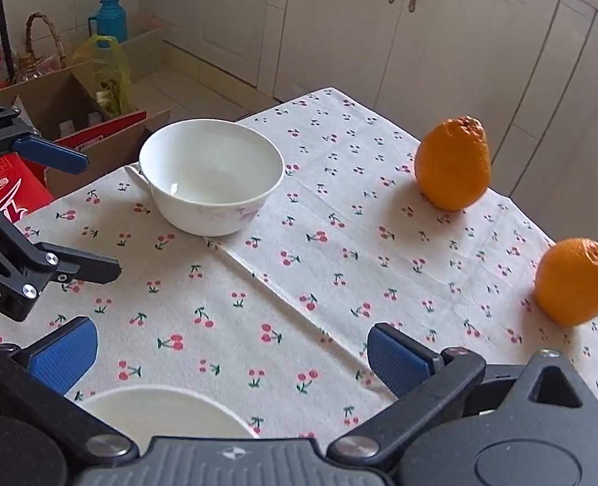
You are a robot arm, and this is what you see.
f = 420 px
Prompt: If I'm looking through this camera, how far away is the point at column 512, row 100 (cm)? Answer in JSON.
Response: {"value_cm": 88.6}

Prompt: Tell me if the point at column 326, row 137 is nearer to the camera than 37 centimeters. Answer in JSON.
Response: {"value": false}

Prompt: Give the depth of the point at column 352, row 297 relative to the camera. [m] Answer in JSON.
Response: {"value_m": 0.325}

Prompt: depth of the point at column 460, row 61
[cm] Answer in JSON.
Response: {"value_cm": 92.6}

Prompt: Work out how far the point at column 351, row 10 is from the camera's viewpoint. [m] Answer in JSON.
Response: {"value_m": 1.035}

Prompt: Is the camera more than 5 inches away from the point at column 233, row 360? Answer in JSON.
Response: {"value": true}

